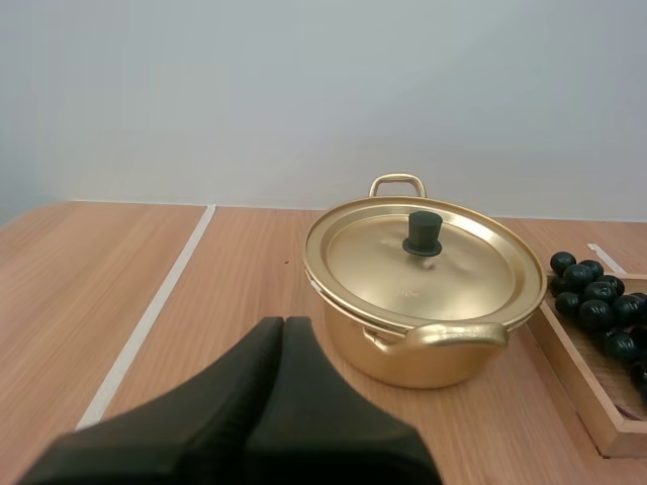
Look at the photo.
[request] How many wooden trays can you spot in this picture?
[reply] There is one wooden tray, partly in view.
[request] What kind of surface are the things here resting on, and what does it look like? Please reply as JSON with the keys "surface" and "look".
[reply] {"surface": "table", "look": "light brown wood grain with white lines"}
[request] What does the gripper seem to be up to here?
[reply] Possibly reaching toward the cookware
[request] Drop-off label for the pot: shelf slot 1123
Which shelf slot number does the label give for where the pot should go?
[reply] Slot 1123
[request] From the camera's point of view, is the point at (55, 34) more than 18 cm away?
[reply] yes
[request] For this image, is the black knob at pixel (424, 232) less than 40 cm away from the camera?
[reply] yes
